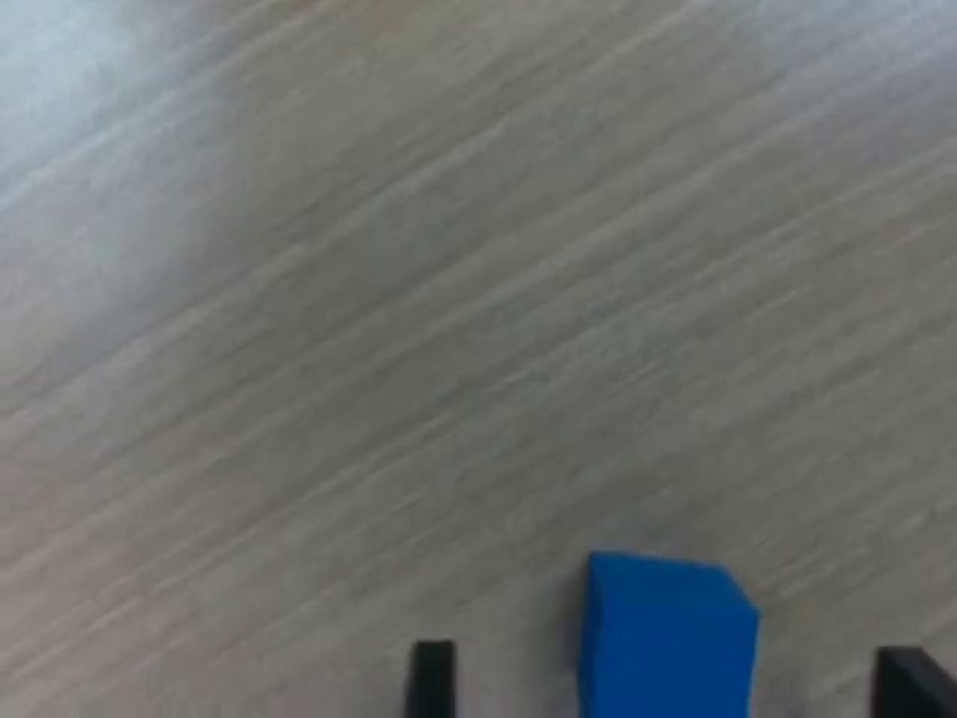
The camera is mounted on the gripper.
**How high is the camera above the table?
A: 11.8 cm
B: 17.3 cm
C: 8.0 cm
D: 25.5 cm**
B

